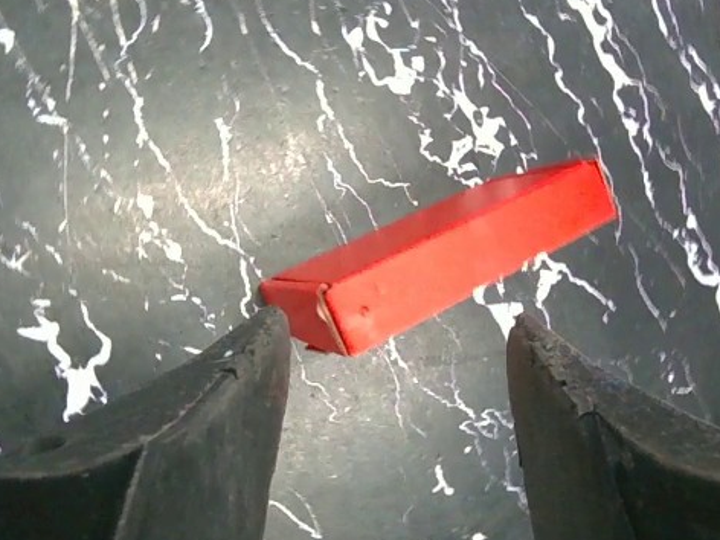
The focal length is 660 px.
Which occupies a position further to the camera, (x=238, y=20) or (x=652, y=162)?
(x=652, y=162)

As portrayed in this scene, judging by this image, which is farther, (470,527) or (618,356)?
(618,356)

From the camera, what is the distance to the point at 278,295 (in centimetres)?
26.2

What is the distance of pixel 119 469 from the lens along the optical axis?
0.065 m

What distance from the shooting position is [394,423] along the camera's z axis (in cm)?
30.9

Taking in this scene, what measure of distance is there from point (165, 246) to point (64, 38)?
9.2 centimetres

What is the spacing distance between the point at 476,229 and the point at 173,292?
0.128 m

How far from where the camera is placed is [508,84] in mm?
339

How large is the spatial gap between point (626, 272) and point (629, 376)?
57 mm

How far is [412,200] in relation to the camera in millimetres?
317

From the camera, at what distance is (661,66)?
0.377 meters

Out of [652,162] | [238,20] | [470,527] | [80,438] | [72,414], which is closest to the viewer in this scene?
[80,438]

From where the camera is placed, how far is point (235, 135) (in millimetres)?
289

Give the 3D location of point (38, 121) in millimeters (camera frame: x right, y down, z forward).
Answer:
(-125, -58, 263)

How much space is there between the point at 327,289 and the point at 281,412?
77 millimetres

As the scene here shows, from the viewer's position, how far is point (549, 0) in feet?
1.151

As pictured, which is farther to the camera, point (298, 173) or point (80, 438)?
point (298, 173)

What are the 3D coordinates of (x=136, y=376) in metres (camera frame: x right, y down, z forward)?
(-0.089, 0.042, 0.272)

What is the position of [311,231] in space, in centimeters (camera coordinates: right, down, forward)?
(-2.1, -1.8, 29.9)

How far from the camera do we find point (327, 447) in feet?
0.976

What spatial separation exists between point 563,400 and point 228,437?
1.97 inches

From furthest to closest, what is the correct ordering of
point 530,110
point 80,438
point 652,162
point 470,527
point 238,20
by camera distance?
1. point 652,162
2. point 530,110
3. point 470,527
4. point 238,20
5. point 80,438

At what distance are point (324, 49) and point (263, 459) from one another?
0.226 m
